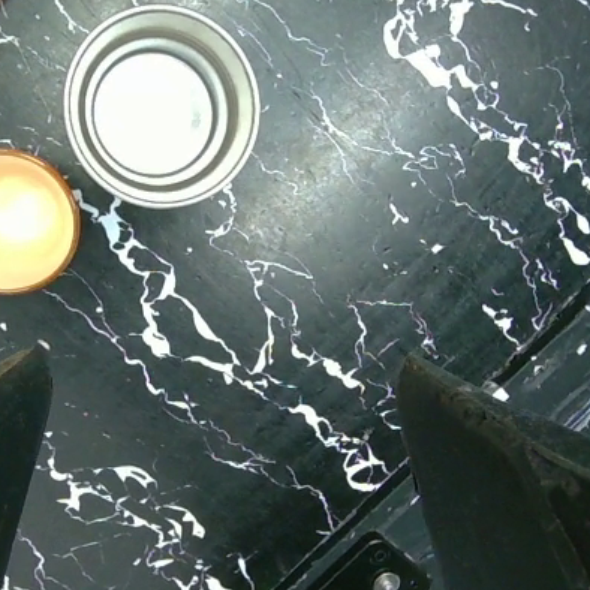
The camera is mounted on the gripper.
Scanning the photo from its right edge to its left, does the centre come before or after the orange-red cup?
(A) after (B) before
B
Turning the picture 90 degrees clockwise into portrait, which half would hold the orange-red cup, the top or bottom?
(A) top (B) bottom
A
